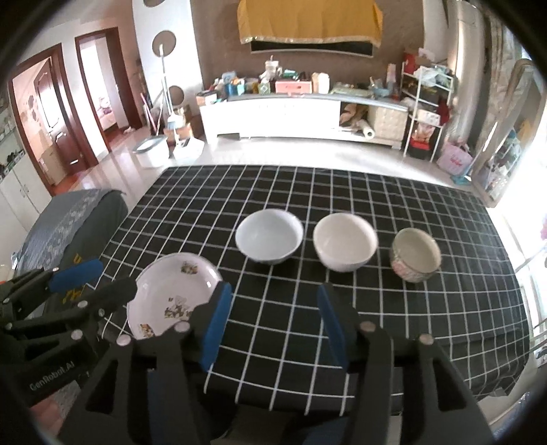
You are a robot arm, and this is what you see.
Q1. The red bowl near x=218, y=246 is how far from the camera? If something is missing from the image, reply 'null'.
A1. null

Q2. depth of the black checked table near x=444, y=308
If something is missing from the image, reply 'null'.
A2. 0.279 m from the camera.

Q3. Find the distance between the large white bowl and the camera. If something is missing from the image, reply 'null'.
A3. About 0.397 m.

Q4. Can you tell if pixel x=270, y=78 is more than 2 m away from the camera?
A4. no

